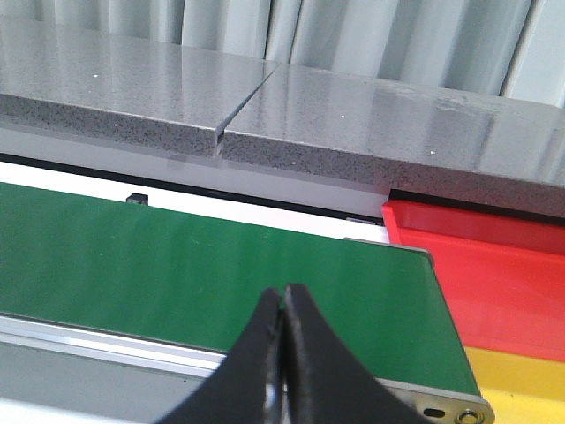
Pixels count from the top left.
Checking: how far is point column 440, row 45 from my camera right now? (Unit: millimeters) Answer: 1011
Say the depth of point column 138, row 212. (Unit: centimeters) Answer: 36.5
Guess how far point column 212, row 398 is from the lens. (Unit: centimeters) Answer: 6.8
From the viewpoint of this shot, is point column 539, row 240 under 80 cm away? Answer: Yes
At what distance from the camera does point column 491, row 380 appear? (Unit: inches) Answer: 12.9
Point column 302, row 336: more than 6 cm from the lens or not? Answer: Yes
